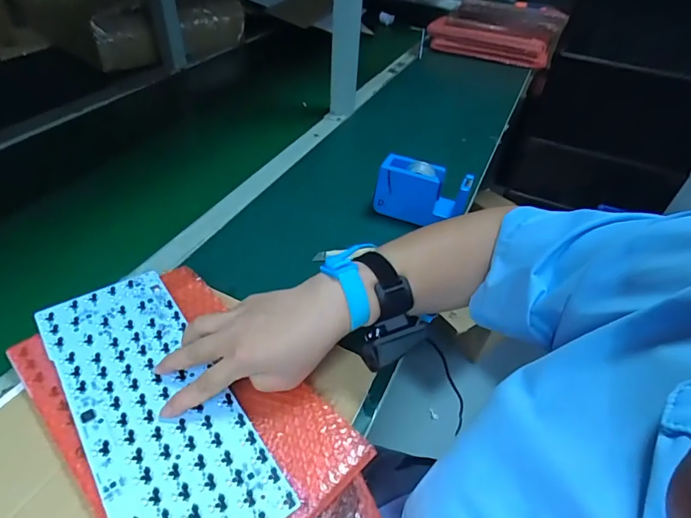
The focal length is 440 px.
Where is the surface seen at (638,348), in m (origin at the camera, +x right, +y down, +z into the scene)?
(0.166, 0.051, 0.249)

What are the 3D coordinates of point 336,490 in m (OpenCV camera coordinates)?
(-0.007, 0.185, 0.352)

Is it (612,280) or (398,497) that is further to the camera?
(398,497)

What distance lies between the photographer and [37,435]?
1.249 feet

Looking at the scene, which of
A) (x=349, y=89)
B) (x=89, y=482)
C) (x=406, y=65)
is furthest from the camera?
(x=406, y=65)

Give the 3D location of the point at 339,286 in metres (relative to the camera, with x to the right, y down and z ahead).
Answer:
(-0.006, 0.024, 0.388)

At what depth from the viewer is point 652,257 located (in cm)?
27.1

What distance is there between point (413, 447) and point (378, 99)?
909 mm

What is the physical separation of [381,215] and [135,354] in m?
0.382

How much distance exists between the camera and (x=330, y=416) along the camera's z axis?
395mm

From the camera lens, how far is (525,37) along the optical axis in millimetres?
1233

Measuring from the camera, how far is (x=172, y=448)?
0.364 meters

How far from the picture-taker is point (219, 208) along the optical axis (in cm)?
64.3

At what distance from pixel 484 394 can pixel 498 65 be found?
3.187 feet

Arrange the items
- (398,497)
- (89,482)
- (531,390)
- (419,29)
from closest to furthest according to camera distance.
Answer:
(531,390) → (89,482) → (398,497) → (419,29)

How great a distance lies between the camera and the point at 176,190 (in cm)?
96.6

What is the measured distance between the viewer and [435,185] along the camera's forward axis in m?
0.614

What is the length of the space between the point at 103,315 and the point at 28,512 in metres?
0.182

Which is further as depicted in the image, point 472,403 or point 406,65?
point 472,403

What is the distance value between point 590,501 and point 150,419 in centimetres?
33.3

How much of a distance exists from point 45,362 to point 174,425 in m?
0.148

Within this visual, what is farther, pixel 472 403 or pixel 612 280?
pixel 472 403

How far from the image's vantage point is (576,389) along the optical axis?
0.866 ft
